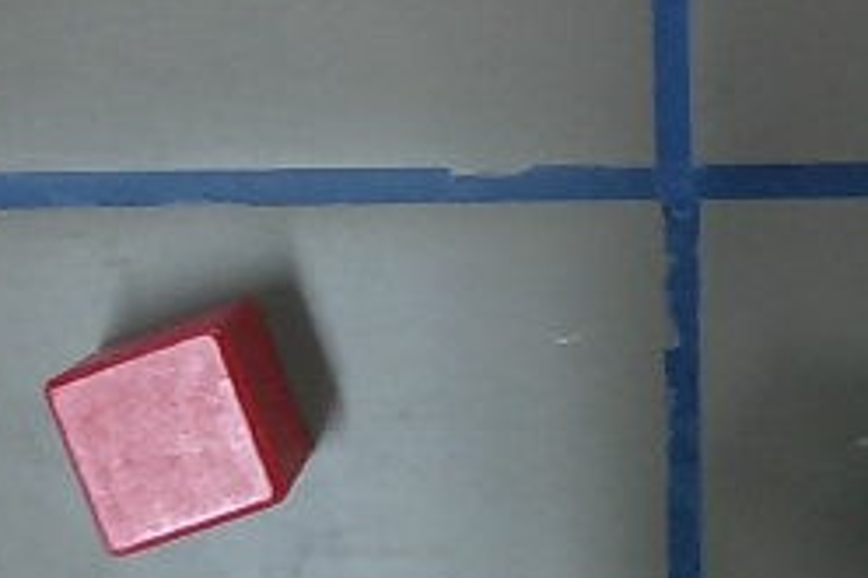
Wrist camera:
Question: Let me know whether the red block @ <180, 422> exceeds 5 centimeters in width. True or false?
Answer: True

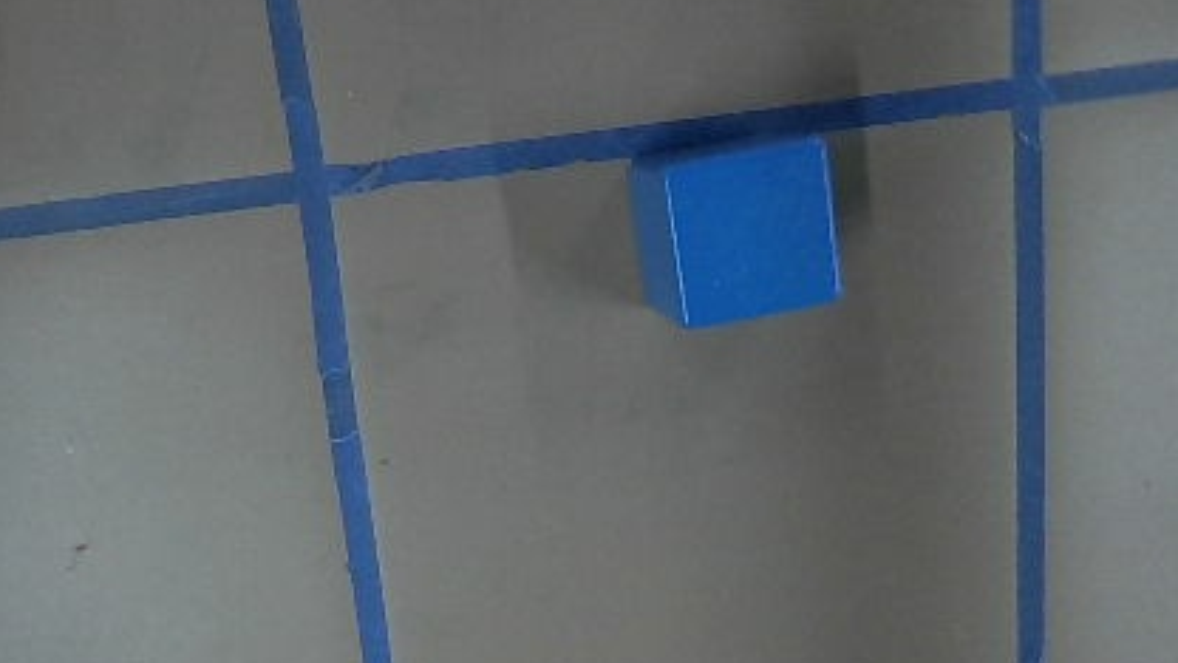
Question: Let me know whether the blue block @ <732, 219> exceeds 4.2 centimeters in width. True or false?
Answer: True

